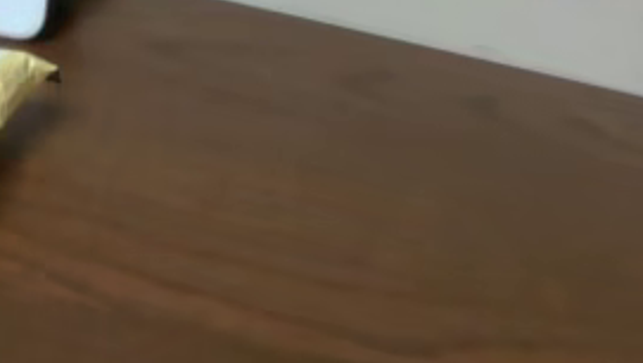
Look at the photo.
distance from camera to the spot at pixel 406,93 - 54.7 cm
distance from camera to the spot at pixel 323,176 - 43.9 cm
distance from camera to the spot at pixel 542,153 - 51.6 cm
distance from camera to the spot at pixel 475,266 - 40.3 cm
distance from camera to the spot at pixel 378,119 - 50.5 cm
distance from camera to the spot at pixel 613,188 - 49.9 cm
